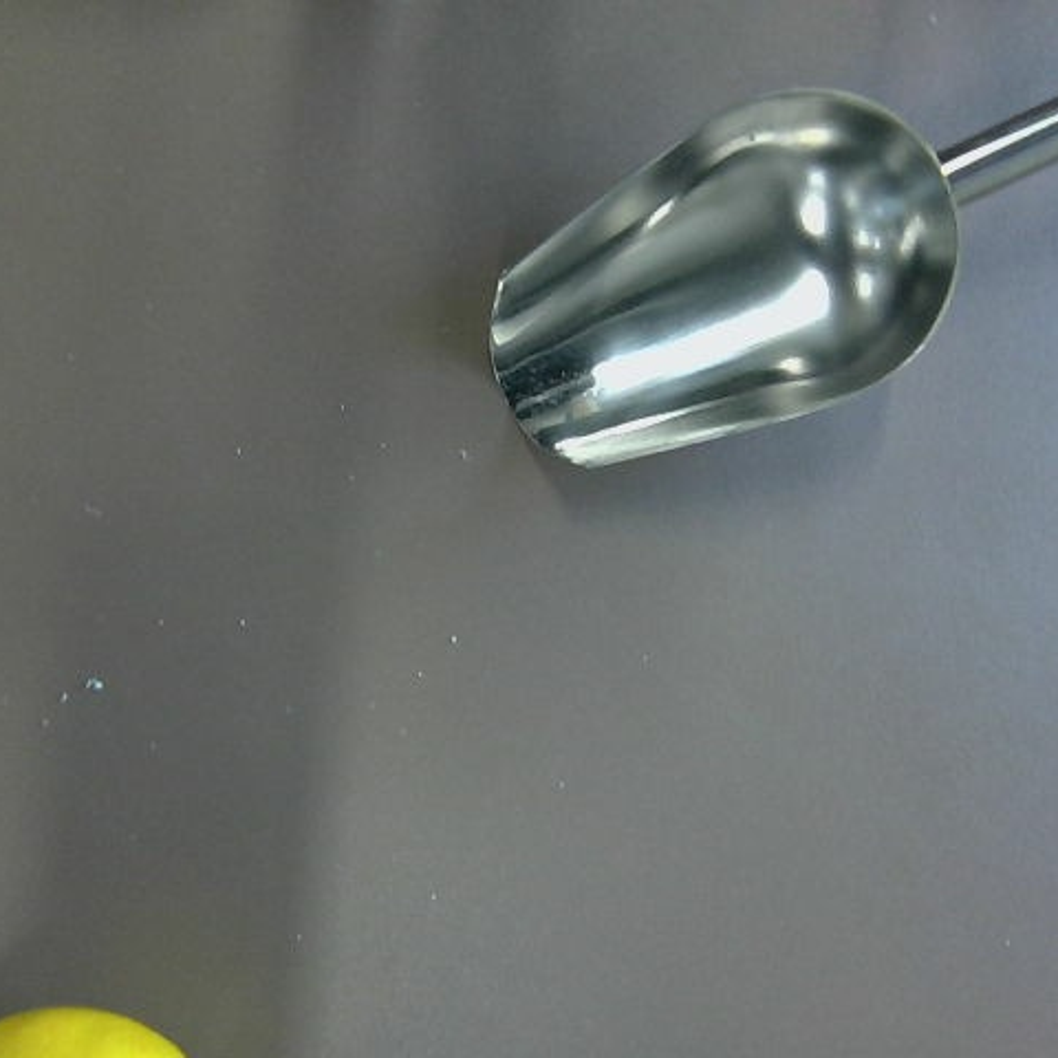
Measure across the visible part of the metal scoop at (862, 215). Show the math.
Actual size ~ 8.6 cm
Edge pixels: (800, 91), (924, 339)
Size in pixels = sqrt((924 - 800)**2 + (339 - 91)**2) = 277 px
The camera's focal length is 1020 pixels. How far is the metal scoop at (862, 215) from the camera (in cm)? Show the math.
Depth = focal length * actual size / size in pixels = 1020 * 8.6 / 277 = 31.7 cm
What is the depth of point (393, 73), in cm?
34.8
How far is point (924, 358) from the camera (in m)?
0.356
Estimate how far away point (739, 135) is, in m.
0.318
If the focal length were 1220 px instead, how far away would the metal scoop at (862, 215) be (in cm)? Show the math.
Depth = focal length * actual size / size in pixels = 1220 * 8.6 / 277 = 37.9 cm
